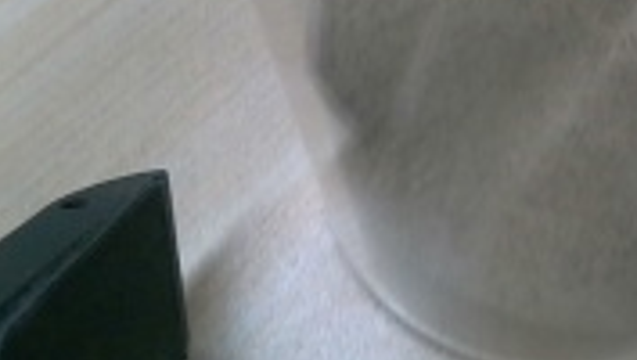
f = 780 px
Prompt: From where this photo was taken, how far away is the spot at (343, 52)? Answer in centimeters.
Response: Depth: 10.8 centimeters.

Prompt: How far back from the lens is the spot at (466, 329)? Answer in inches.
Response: It's roughly 3.6 inches from the lens.

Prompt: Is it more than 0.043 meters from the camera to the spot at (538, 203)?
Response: Yes

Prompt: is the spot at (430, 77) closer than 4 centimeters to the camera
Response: No

